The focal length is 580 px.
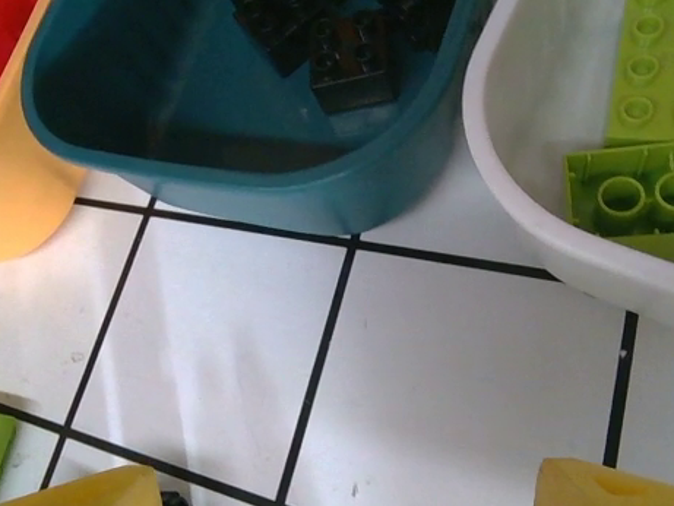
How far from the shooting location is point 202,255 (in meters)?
0.243

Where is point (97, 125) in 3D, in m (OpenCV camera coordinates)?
(-0.099, -0.053, 0.240)

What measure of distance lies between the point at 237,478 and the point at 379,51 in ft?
0.556

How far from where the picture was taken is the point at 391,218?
21.4 centimetres

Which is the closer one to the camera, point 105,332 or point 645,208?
point 645,208

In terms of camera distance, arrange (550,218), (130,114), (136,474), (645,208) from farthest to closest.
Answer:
(130,114), (645,208), (550,218), (136,474)

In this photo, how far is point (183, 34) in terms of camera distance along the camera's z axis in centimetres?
28.1

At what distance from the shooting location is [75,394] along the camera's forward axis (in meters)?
0.237

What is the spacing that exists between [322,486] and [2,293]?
0.182 m

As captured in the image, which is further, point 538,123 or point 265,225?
point 265,225

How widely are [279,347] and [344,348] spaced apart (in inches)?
1.00

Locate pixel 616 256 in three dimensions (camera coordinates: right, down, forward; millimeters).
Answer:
(63, 1, 131)

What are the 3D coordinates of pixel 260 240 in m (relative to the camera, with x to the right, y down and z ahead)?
(-0.031, -0.005, 0.237)

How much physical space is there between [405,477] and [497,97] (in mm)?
122

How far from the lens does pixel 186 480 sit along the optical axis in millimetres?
209

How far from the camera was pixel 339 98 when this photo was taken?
0.779 ft

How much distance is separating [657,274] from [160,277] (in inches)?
7.41

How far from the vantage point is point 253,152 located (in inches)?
9.86

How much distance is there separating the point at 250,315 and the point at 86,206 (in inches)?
4.22

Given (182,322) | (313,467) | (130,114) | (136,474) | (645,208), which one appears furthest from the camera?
(130,114)

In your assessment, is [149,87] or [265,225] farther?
[149,87]

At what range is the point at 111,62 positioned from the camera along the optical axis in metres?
0.249

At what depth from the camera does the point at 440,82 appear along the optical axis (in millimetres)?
160
